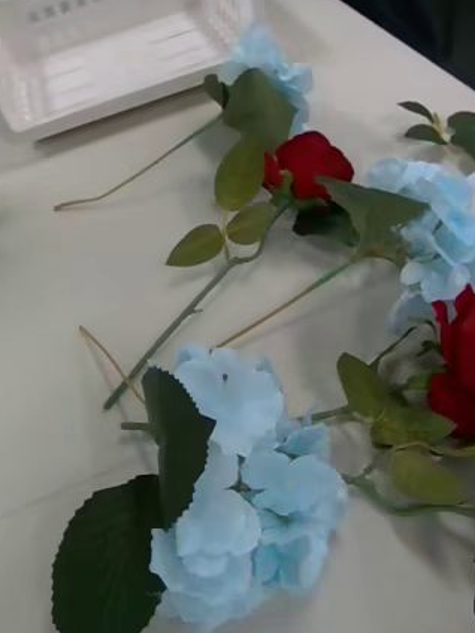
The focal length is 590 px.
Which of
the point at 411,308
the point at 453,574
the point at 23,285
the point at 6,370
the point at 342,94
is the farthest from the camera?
the point at 342,94

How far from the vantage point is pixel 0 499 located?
1.444 feet

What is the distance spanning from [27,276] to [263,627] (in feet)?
1.257

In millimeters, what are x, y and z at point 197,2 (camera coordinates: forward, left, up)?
(852, 60, 482)

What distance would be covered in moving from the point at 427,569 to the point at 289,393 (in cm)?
14.6

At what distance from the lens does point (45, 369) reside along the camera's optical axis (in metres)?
0.507

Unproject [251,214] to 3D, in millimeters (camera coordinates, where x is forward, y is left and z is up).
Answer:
(525, -13, 93)

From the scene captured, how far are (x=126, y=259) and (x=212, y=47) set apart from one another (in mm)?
396

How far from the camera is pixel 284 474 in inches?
13.54

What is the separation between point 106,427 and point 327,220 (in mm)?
264

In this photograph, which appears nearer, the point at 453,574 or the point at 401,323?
the point at 453,574

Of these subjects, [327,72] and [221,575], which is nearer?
[221,575]

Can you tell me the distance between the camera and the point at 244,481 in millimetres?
337

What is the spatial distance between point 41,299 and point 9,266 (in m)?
0.068

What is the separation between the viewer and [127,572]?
1.018ft

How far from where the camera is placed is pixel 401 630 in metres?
0.355

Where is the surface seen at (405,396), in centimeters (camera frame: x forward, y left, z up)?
(43.0, -11.9, -5.6)

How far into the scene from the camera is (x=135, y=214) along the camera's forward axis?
24.12 inches

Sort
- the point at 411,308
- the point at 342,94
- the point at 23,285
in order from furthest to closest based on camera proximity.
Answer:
1. the point at 342,94
2. the point at 23,285
3. the point at 411,308

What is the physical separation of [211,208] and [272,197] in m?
0.082

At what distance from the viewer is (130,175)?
65.7 centimetres

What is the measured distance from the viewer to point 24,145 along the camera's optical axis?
0.733 metres

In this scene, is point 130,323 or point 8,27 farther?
point 8,27
